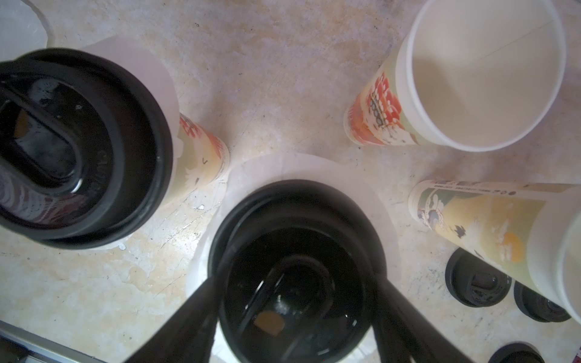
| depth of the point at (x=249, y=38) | 0.264 m |
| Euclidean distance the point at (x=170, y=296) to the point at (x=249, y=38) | 0.343 m |
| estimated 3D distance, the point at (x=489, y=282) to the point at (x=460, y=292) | 0.044 m |
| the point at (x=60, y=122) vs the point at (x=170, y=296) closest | The point at (x=60, y=122) |
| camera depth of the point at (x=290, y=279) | 0.089 m |
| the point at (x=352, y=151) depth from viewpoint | 0.282 m |
